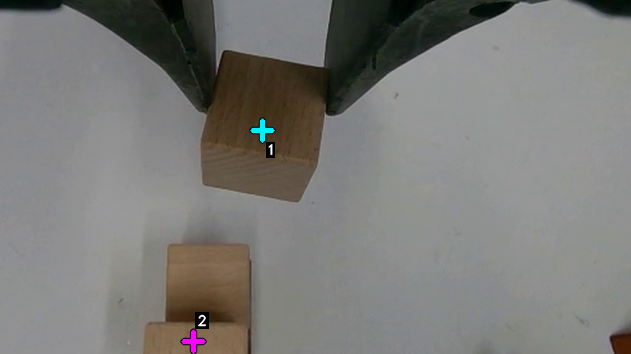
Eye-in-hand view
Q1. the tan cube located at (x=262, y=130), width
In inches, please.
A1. 1.2

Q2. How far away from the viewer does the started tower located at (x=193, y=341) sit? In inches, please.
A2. 5.6

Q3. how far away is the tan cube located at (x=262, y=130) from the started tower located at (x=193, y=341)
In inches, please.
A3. 2.5

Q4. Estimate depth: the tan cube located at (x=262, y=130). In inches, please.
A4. 5.1

